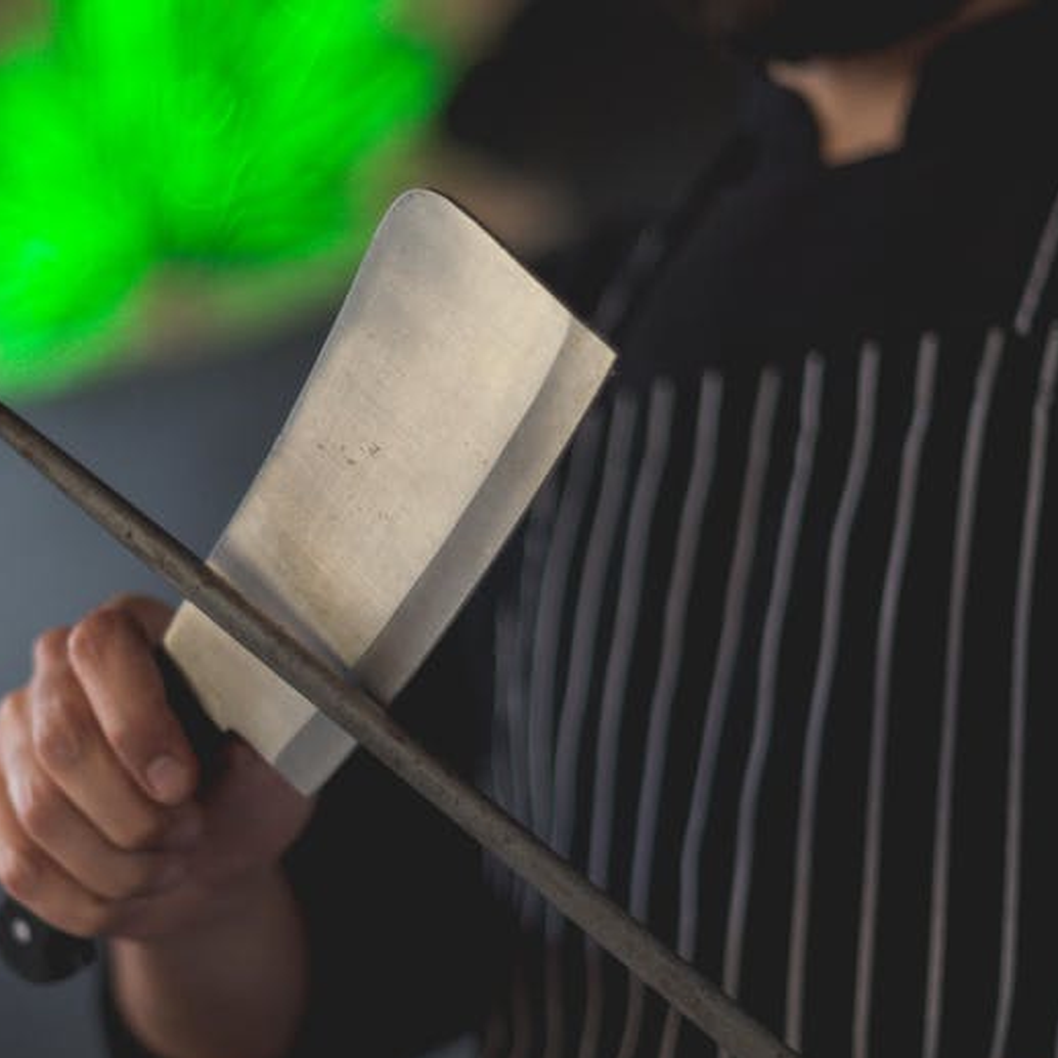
> What's the camera's distance to the cleaver? Answer in metres. Leave out the unit.
0.895
> How far is the cleaver seen at 377,500 to the black knife handle seen at 66,948? Answer in metres. Leave out the unit.
0.225
> Where along the depth axis is the black knife handle, counting from the camera? Answer in metres. Leave out the unit.
1.055
> How far away from the viewer does the honing rod sit? Answer in metres. Leave out the unit.
0.853
> What's the distance to the surface at 948,704 from the camera position? Answer in metres. Leave out the unit.
1.142
> which of the surface at 342,584 and the surface at 643,451 does the camera see from farther away
surface at 643,451
